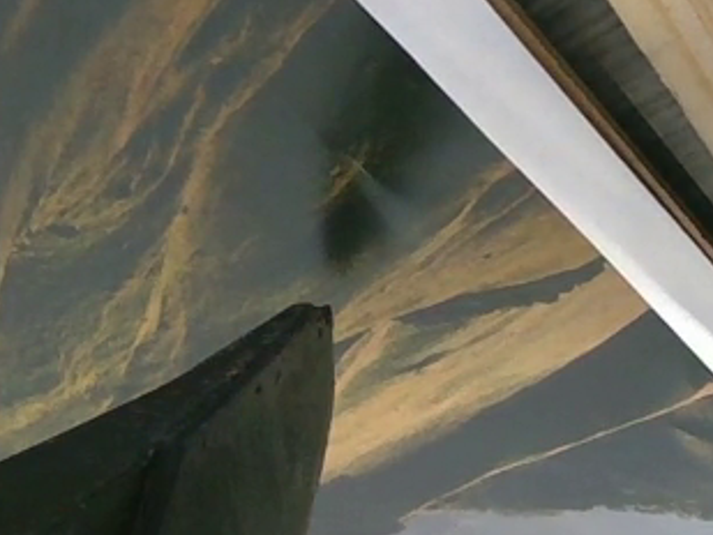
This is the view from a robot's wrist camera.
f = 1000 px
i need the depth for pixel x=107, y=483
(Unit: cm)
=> about 8.8 centimetres
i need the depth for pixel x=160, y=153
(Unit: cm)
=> about 14.8 centimetres
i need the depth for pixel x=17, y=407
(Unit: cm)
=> about 21.1 centimetres
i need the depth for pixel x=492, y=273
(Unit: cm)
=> about 15.0 centimetres
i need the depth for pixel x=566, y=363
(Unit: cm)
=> about 16.2 centimetres
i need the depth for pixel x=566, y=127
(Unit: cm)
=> about 12.6 centimetres
